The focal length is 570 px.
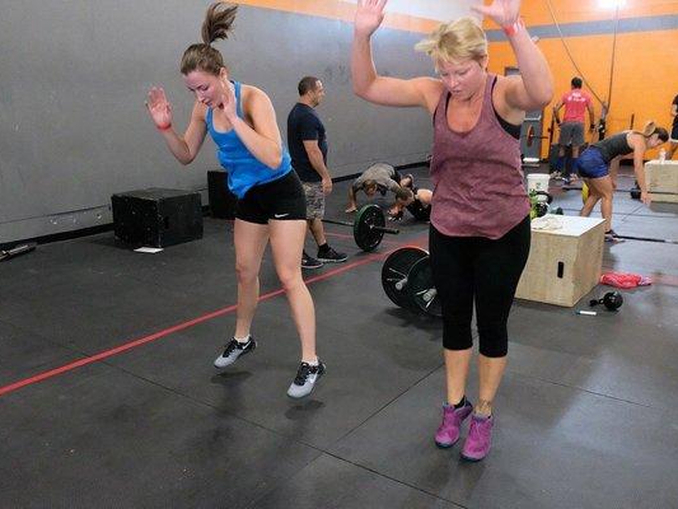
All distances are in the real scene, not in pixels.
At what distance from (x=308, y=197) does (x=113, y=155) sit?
2403 mm

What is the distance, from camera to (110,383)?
7.74 feet

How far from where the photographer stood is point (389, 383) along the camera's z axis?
2.33m

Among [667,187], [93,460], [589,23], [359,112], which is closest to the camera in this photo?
[93,460]

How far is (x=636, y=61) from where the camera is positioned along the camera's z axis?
10176 millimetres

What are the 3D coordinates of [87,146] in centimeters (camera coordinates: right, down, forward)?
(-228, -97, 510)

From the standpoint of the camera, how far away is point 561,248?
10.5ft

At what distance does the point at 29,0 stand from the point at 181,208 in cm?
203

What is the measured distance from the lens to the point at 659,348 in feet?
8.76

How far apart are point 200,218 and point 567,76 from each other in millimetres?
8740

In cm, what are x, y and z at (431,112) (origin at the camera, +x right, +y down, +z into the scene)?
(27, -41, 163)

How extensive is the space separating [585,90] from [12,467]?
11201 millimetres

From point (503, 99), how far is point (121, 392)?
1811 millimetres

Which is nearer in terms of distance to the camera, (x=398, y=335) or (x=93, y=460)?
(x=93, y=460)

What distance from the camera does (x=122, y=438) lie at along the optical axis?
1955mm

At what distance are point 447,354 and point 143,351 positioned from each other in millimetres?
1538

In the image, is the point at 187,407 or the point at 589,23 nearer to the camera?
the point at 187,407

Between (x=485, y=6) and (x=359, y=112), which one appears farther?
(x=359, y=112)

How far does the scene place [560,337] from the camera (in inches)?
110

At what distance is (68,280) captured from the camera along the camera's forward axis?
3817 millimetres

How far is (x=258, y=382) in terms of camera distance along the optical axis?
2340mm

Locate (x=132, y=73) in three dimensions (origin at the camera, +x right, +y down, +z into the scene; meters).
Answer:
(-1.96, -1.72, 5.36)

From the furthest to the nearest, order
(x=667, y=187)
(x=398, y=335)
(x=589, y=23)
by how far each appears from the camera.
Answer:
(x=589, y=23), (x=667, y=187), (x=398, y=335)
